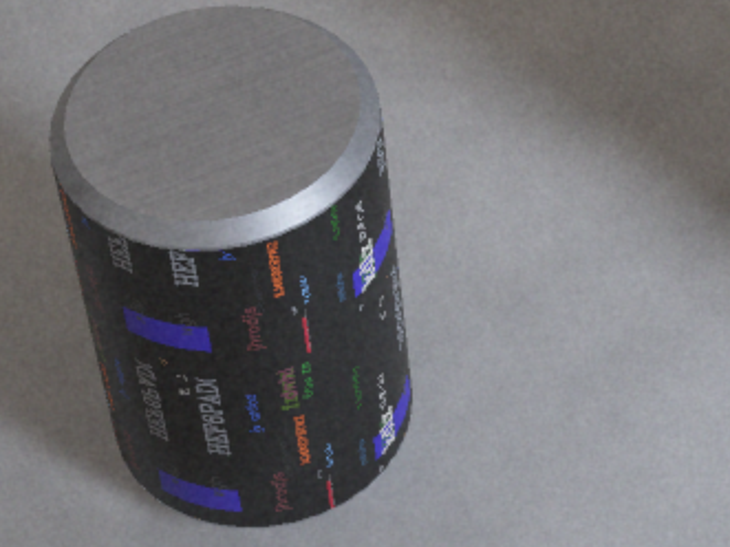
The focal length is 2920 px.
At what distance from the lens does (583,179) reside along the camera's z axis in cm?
77.0

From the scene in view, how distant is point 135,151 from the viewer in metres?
0.637

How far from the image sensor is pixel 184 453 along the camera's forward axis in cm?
68.2

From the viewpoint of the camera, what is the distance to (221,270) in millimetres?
628

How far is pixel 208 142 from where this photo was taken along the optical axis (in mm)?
637
